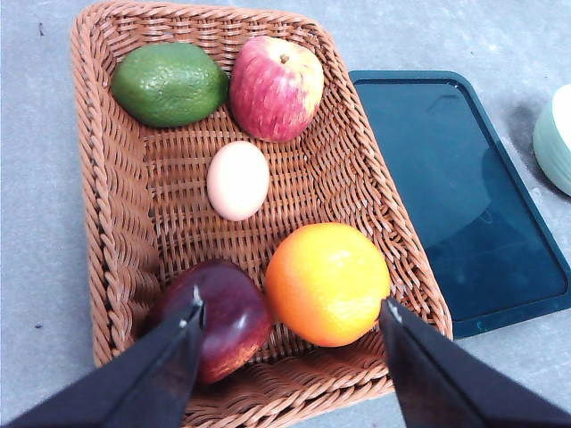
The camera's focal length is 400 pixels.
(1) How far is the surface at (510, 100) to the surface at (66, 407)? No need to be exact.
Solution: approximately 53 centimetres
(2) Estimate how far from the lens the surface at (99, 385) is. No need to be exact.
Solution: approximately 8 centimetres
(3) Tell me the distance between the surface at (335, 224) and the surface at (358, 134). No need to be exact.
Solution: approximately 8 centimetres
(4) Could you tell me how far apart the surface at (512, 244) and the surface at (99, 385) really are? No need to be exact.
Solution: approximately 38 centimetres
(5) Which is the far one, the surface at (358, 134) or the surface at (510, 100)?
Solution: the surface at (510, 100)
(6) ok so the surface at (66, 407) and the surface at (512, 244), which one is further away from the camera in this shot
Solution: the surface at (512, 244)
